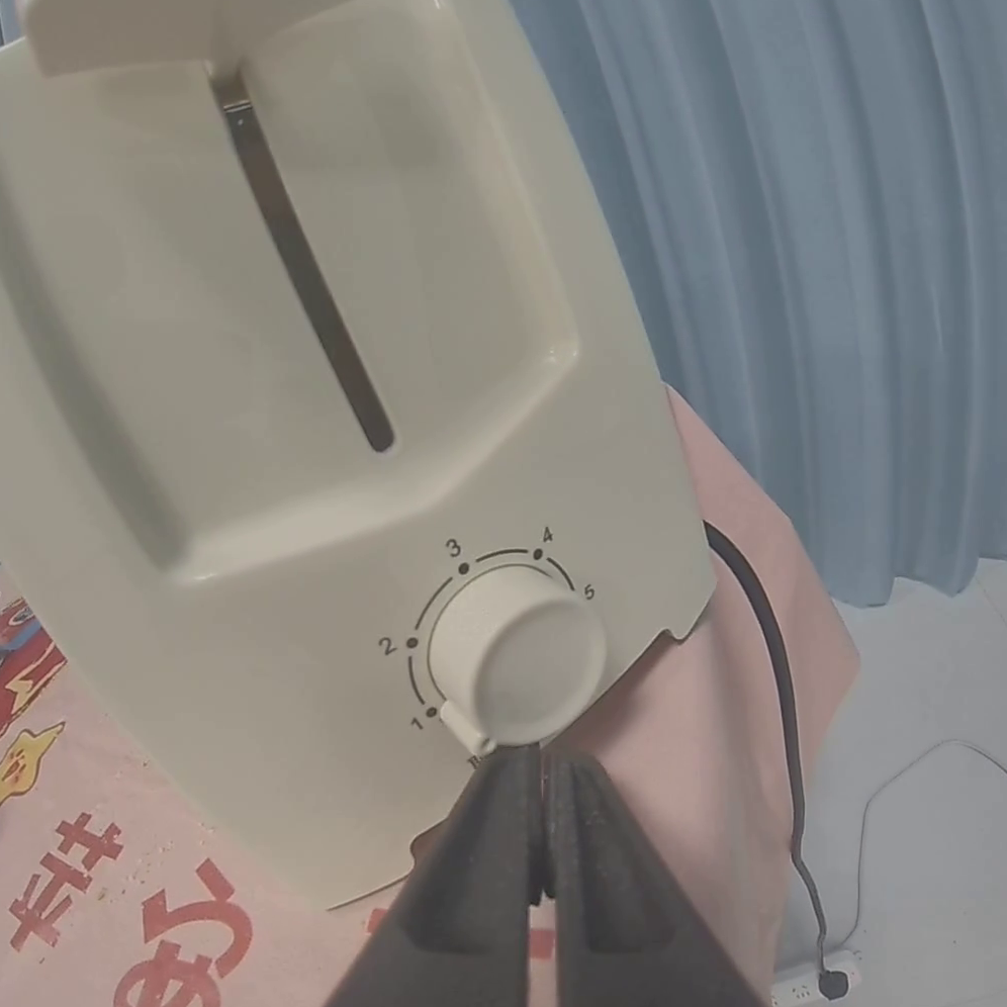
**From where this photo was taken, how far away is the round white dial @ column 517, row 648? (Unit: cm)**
Approx. 8.0 cm

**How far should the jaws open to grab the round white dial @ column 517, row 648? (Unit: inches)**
Approx. 1.2 in

